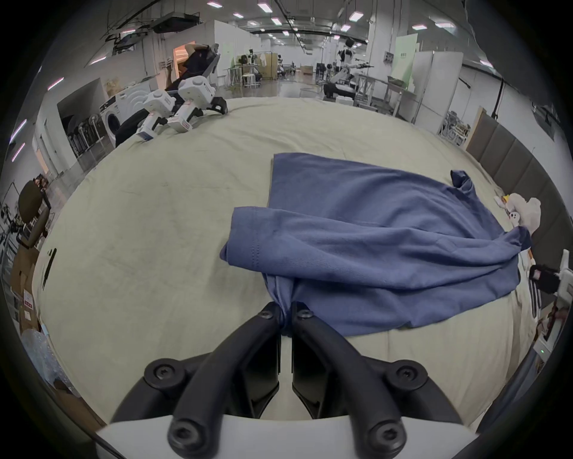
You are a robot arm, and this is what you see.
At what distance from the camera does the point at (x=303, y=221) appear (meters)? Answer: Its depth is about 0.174 m.
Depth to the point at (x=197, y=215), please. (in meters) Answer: About 0.209 m from the camera.
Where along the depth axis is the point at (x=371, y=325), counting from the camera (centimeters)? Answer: The depth is 12.9 cm.
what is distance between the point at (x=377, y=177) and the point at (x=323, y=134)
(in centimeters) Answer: roughly 21.3 cm
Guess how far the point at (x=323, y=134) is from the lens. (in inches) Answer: 15.2 in.
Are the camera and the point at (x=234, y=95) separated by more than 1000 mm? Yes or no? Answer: yes
